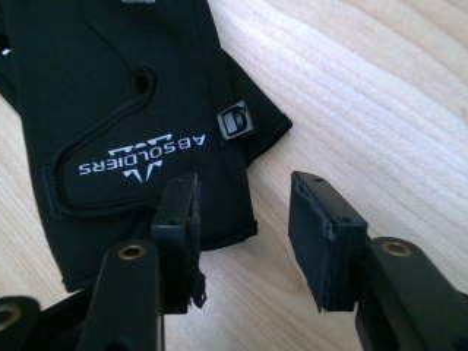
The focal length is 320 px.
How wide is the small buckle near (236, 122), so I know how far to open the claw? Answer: 0.5 in.
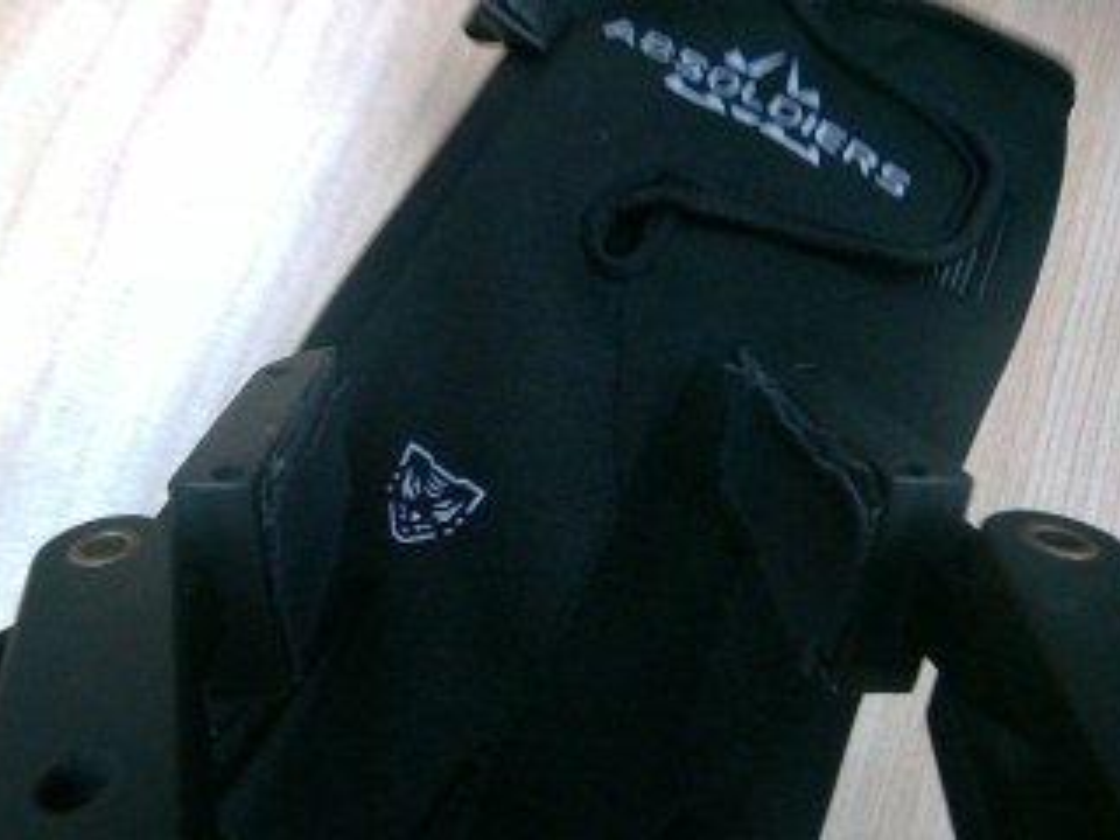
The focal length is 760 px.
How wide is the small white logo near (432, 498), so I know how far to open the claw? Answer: 0.4 in.
